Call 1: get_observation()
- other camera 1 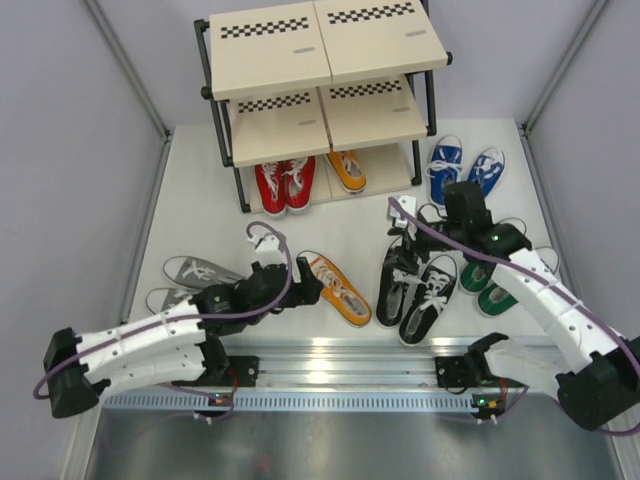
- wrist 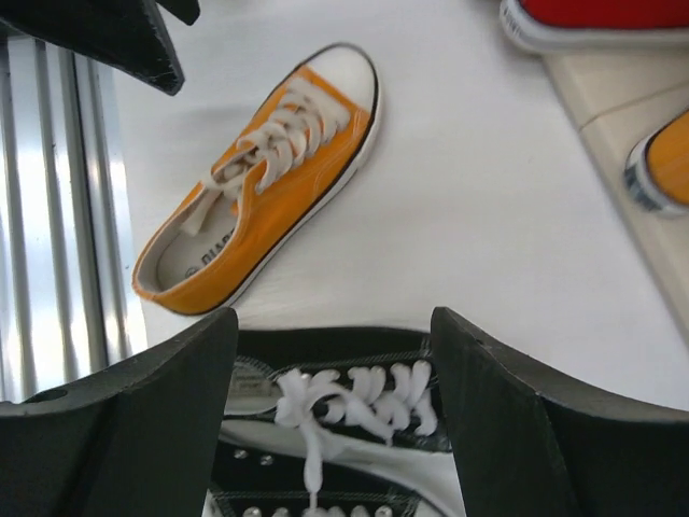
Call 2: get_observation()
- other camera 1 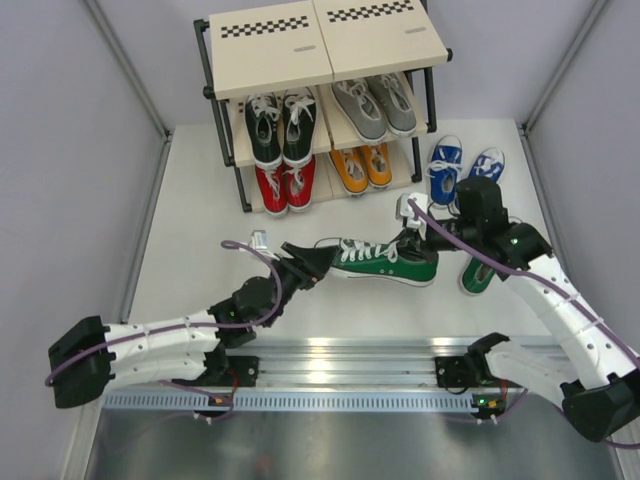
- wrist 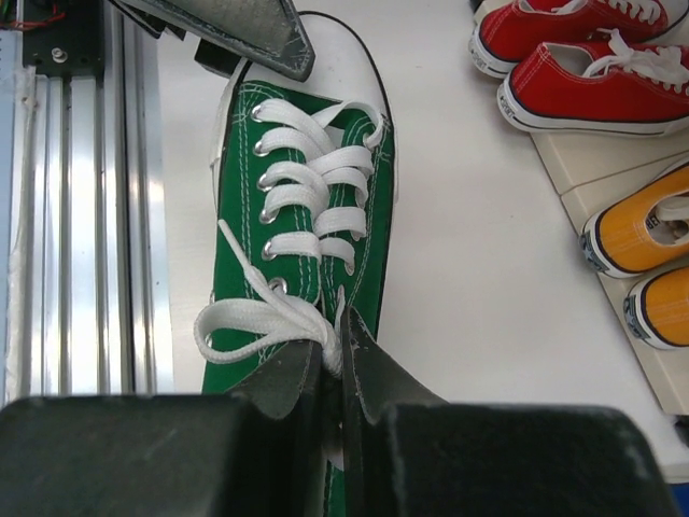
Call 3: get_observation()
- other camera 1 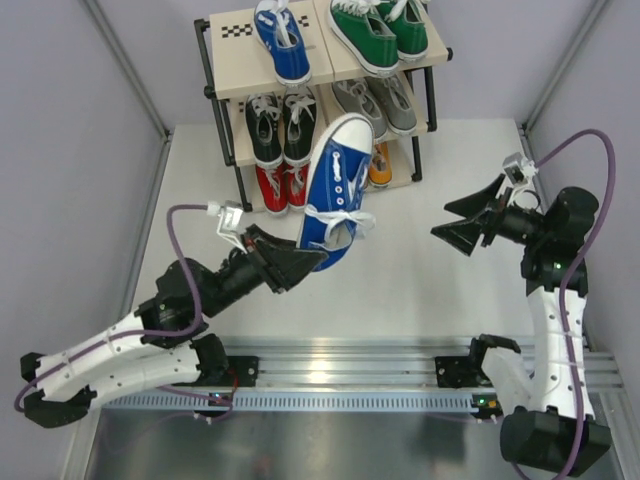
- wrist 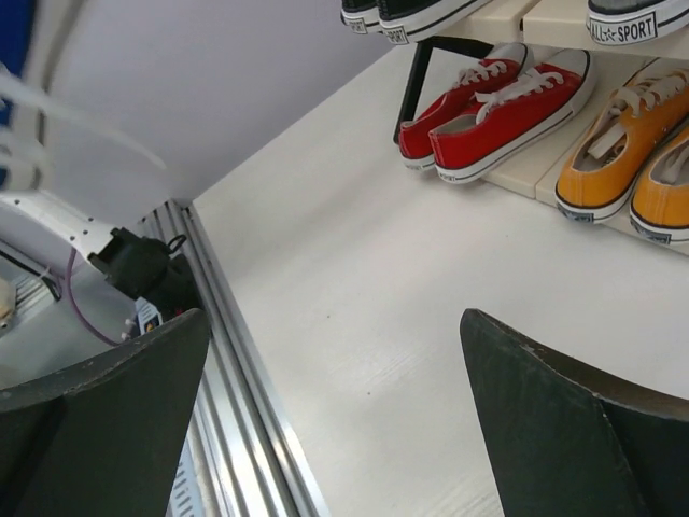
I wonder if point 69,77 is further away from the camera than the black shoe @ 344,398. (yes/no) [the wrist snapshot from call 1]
yes

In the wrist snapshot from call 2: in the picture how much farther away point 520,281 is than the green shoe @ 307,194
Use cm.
25.4 centimeters

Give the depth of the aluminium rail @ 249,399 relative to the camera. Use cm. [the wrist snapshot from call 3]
52.9 centimeters

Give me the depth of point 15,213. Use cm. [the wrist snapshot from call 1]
32.6 centimeters

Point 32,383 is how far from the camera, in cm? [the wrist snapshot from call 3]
7.9 centimeters

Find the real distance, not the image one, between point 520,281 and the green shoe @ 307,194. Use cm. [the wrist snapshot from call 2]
31.8 centimeters

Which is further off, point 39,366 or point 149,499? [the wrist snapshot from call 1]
point 39,366

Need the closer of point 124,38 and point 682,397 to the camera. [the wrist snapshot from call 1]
point 124,38

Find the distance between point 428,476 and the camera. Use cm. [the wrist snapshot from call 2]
3.0 centimeters

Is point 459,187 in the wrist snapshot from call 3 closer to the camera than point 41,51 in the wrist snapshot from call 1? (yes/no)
no

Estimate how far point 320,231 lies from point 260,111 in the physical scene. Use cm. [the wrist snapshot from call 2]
5.9 centimeters

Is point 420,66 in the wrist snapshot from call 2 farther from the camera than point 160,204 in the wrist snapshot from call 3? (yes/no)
no

